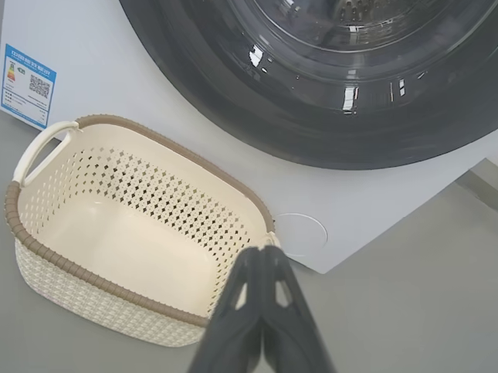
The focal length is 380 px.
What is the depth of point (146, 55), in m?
0.427
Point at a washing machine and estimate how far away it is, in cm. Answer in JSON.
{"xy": [342, 52], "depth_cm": 41.7}
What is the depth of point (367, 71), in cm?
41.6
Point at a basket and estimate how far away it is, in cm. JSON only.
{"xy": [133, 220], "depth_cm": 54.1}
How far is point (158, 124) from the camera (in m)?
0.489
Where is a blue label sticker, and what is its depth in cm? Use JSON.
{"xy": [29, 77], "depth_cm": 46.1}
